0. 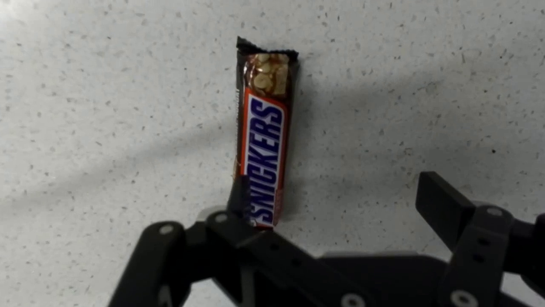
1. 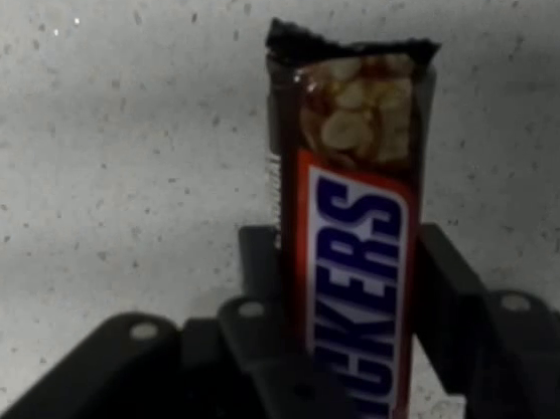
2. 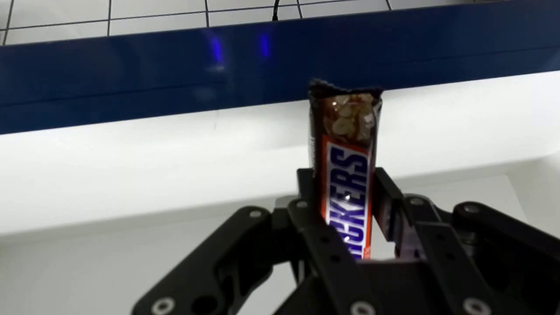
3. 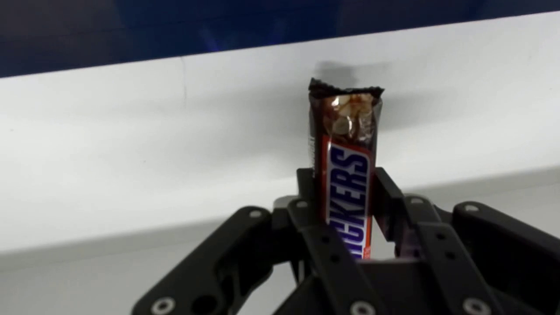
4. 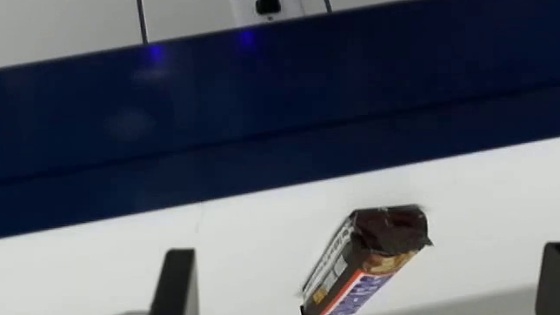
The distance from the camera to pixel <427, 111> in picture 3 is 21.7 cm.
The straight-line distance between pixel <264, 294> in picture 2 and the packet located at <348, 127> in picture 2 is 40.4 cm.
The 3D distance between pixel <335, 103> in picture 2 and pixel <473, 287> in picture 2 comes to 8.8 cm.
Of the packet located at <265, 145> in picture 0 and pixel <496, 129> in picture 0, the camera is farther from pixel <496, 129> in picture 0.
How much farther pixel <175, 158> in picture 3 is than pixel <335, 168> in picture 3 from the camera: 7.0 cm.
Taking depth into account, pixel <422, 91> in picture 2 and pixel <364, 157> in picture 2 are 12.2 cm apart.
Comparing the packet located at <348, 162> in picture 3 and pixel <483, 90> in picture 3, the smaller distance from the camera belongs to the packet located at <348, 162> in picture 3.
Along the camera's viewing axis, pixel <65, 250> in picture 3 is 35.8 cm out.
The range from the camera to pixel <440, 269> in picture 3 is 8.3 cm.
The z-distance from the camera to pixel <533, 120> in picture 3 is 25.7 cm.
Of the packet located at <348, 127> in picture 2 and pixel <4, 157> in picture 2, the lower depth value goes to the packet located at <348, 127> in picture 2.
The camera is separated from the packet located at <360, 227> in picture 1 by 15.0 cm.
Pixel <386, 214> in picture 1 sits 14.9 cm from the camera.
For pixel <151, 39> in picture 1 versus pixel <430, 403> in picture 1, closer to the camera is pixel <151, 39> in picture 1.
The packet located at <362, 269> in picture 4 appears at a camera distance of 25.9 cm.
